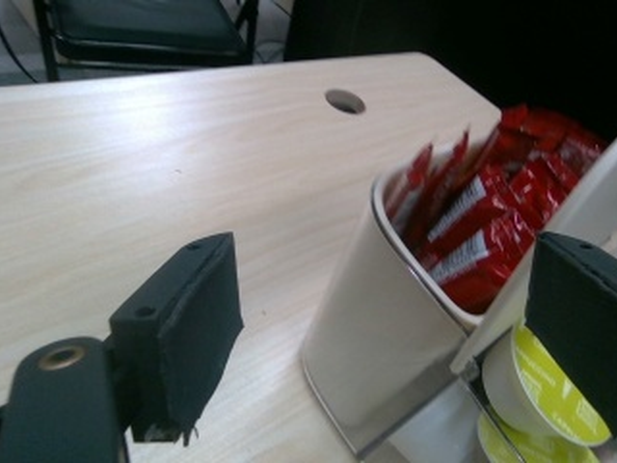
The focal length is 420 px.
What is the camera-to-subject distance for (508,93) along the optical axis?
96.4 centimetres

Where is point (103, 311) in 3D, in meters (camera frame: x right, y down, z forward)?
(-0.117, 0.046, 0.249)

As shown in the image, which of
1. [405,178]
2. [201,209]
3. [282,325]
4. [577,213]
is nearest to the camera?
[577,213]

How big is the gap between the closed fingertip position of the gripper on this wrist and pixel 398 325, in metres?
0.060

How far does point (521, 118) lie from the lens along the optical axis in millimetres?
207

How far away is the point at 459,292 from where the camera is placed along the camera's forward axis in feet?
0.508

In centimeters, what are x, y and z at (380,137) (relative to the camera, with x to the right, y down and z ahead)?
(7.9, -10.2, 45.2)

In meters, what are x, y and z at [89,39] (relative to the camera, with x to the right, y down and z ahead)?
(-0.436, -0.384, 0.872)

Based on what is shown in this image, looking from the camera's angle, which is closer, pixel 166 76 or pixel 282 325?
pixel 282 325

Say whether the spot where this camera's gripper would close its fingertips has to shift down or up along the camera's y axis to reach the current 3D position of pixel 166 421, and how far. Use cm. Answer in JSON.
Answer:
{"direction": "down", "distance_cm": 2.2}

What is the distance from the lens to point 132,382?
2.55 inches

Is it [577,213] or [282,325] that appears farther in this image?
[282,325]

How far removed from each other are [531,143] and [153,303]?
0.202m

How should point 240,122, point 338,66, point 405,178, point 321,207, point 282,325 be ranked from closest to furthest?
1. point 405,178
2. point 282,325
3. point 321,207
4. point 240,122
5. point 338,66

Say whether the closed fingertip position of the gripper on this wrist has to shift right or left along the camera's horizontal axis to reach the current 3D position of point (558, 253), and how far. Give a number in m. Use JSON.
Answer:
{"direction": "right", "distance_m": 0.029}

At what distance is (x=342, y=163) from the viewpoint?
15.83 inches

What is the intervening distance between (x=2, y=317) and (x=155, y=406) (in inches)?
8.56

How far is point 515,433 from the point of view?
166 millimetres

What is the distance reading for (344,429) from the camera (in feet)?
0.746

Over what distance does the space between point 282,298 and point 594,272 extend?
230 mm

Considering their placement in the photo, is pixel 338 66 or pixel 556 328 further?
pixel 338 66

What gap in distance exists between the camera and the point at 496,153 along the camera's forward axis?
198 millimetres

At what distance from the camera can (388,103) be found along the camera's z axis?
507 millimetres

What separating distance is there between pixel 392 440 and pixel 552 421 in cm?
7.8

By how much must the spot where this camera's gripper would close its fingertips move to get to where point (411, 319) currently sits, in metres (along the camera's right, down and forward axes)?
(0.020, 0.025, 0.042)

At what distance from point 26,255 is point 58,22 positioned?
2.650 feet
